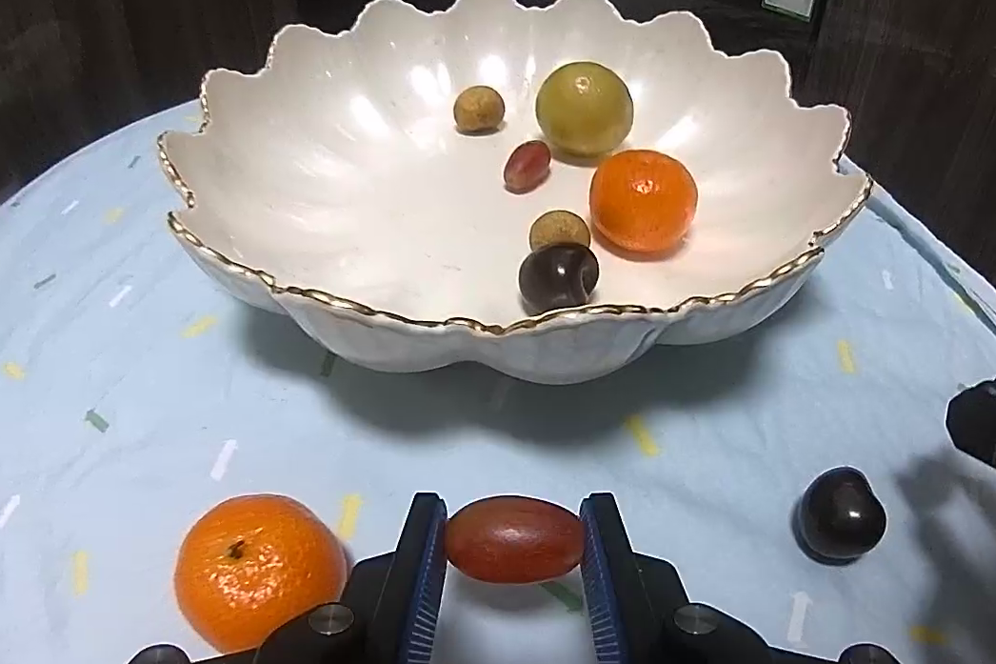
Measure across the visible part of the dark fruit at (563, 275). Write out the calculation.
Physical size ≈ 2.8 cm
Edge pixels: (518, 283), (598, 269)
Size in the image = √((598 - 518)² + (283 - 269)²) = 81 px
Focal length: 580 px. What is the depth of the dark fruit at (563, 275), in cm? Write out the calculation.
Distance = focal length · physical size / size in the image = 580 · 2.8 / 81 = 20.0 cm
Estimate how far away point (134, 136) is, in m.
0.33
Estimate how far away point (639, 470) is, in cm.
17.7
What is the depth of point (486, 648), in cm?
14.1
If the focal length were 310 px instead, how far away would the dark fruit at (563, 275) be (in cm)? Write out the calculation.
Distance = focal length · physical size / size in the image = 310 · 2.8 / 81 = 10.7 cm
